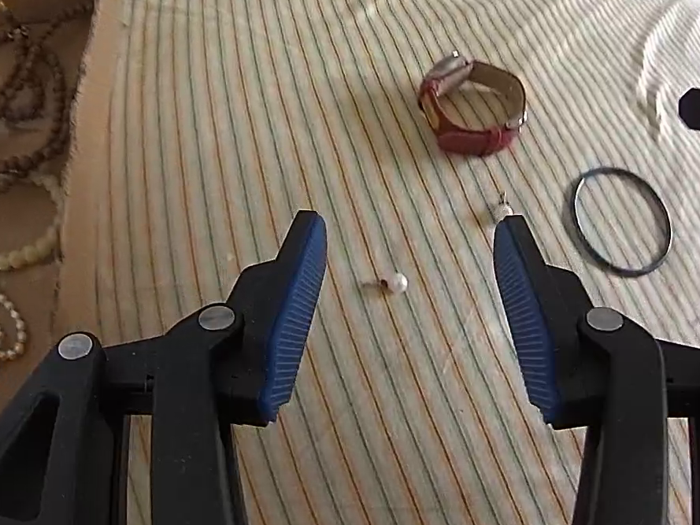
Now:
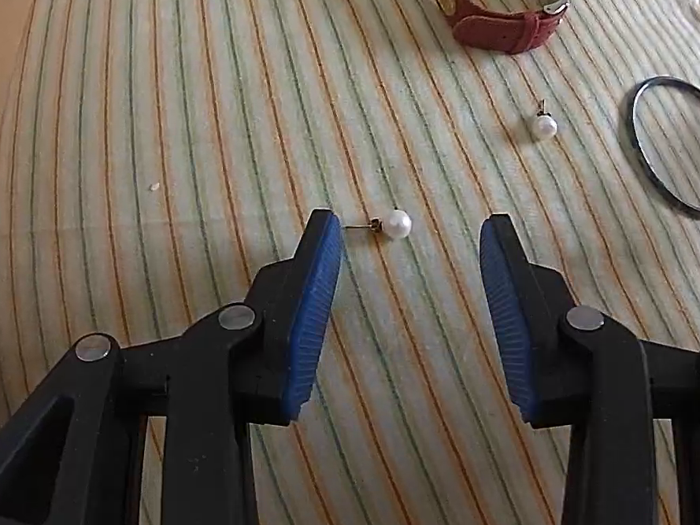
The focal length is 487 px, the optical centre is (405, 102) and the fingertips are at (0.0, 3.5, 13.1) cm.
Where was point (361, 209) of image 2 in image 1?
[373, 273]
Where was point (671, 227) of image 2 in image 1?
[602, 286]
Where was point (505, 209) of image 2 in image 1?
[473, 274]
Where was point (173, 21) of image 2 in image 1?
[229, 132]
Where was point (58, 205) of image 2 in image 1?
[155, 268]
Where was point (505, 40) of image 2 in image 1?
[476, 147]
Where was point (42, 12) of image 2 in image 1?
[118, 114]
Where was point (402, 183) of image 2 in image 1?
[401, 255]
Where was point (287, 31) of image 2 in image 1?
[316, 143]
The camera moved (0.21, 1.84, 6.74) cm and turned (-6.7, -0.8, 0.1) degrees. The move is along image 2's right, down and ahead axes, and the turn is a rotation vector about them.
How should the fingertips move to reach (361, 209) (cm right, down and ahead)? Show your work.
In image 1: (373, 273)
Lens distortion: small
Without the rotation = (373, 273) rotated by (6.7, 0.8, -0.1) degrees = (381, 211)
Shift in x = 381 - 361 = 20 px
Pixels from centre = 381 - 405 = -24 px
Depth = (focal length × move right - pixels from centre × move ahead) / shift = (487 × 0.21 - (-24) × 6.74) / 20 = (102.27 - (-161.76)) / 20 = 264.03 / 20 = 13.2 cm
Right of the camera = (x - centre x) × depth / focal length = (361 - 405) × 13.2 / 487 = -1.2 cm
Down from the camera = (y - centre y) × depth / focal length = (209 - 102) × 13.2 / 487 = 2.9 cm
From the fingertips = (right, down, depth) - fingertips = (-1.2, 2.9, 13.2) - (0.0, 3.5, 13.1) = (-1.2, -0.6, 0.1) cm
Between the fingers? yes
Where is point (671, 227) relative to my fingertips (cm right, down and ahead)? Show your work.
In image 1: (602, 286)
Lens distortion: too large to triangulate
Depth by eye ≈ 16.0 cm
Right of the camera ≈ 10.0 cm
Down from the camera ≈ 4.7 cm
From the fingertips = (right, down, depth) - fingertips = (10.0, 4.7, 16.0) - (0.0, 3.5, 13.1) = (10.0, 1.2, 2.9) cm
Between the fingers? no
